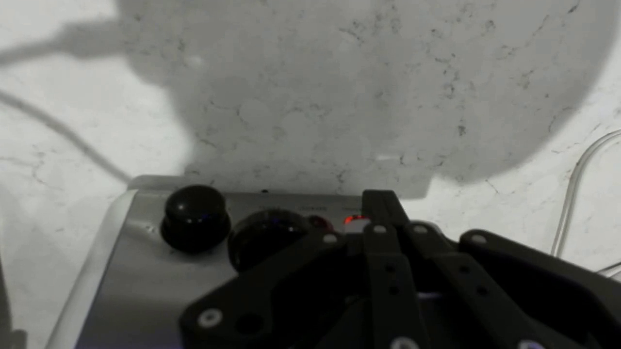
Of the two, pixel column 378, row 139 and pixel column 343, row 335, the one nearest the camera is pixel column 343, row 335.
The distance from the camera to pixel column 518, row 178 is 25 centimeters.
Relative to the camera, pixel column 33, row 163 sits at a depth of 19 centimeters.
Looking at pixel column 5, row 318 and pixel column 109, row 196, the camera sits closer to pixel column 109, row 196.
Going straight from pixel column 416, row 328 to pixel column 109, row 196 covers 20 centimeters.
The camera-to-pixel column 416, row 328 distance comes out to 7 centimeters.
